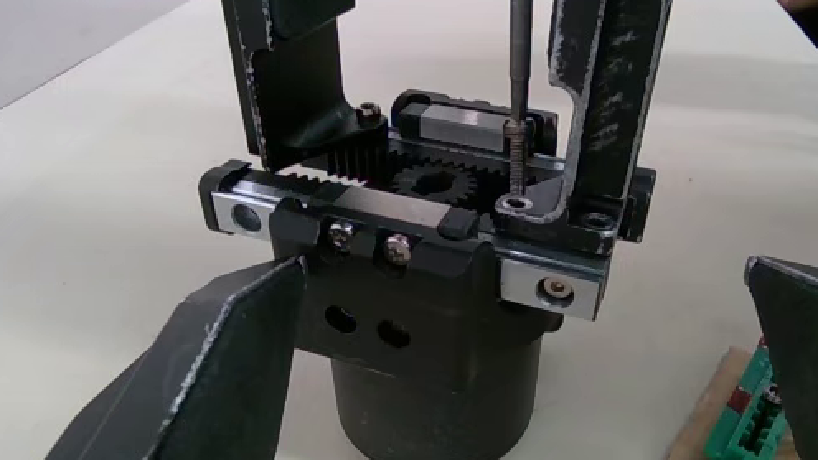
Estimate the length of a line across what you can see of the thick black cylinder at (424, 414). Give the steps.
Physical size: about 4.2 cm
Opposite edges: (341, 423), (533, 403)
Size in pixels = sqrt((533 - 341)^2 + (423 - 403)^2) = 193 px
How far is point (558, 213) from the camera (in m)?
0.10
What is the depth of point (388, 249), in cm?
10.1
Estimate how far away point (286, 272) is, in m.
0.09
